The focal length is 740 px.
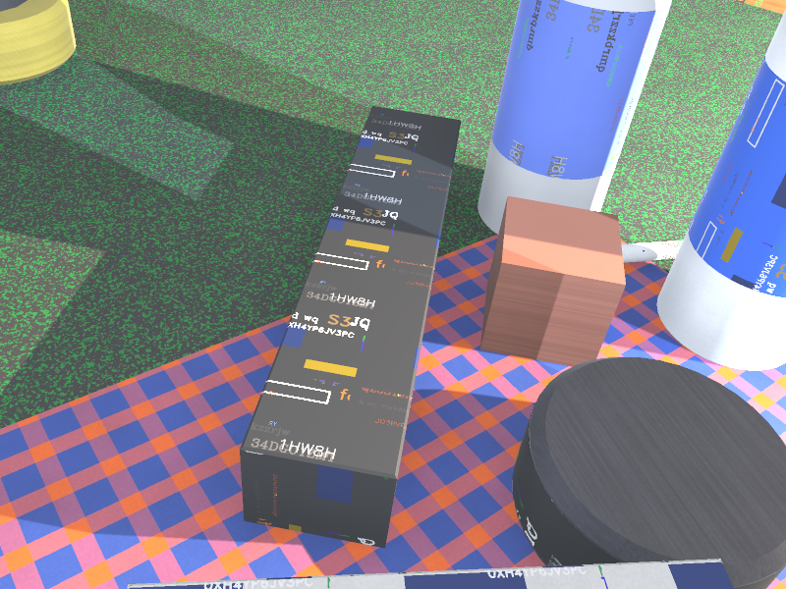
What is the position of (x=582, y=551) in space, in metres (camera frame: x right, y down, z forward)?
(0.054, 0.073, 0.211)

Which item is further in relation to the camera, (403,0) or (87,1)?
(403,0)

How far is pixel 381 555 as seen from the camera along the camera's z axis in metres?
0.230

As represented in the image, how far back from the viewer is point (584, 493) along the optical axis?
8.36 inches

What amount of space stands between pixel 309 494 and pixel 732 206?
0.186m

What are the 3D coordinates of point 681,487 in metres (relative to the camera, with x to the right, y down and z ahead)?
(0.084, 0.056, 0.217)

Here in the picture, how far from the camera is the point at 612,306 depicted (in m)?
0.277

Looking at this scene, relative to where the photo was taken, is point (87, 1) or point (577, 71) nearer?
point (577, 71)

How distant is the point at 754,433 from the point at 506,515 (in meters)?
0.083

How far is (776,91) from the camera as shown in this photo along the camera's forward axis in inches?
9.88

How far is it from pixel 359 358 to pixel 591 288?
3.68 inches

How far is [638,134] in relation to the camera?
46.0 centimetres

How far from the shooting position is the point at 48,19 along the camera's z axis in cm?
42.8

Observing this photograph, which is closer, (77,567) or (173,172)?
(77,567)

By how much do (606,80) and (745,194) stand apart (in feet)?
0.237

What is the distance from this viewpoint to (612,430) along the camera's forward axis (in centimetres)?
23.1

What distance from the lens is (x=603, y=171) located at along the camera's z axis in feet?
1.102
